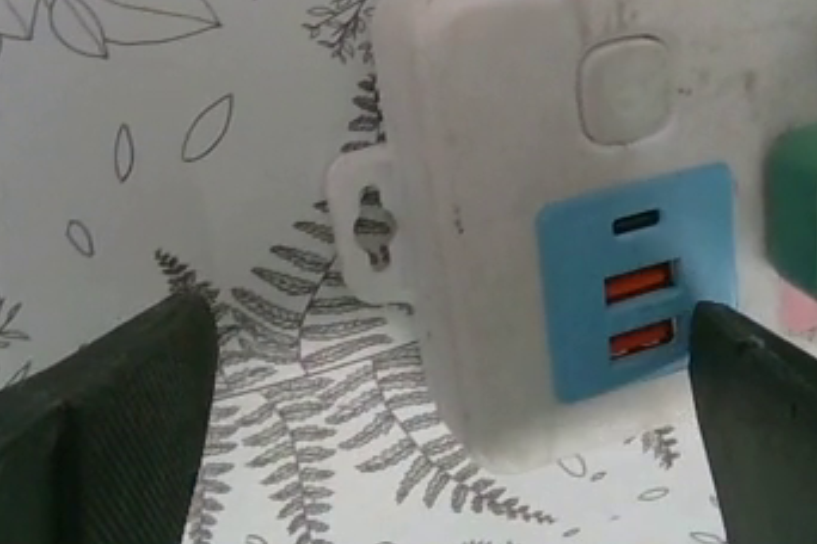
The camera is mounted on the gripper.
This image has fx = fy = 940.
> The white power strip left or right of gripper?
right
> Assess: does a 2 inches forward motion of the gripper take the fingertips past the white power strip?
yes
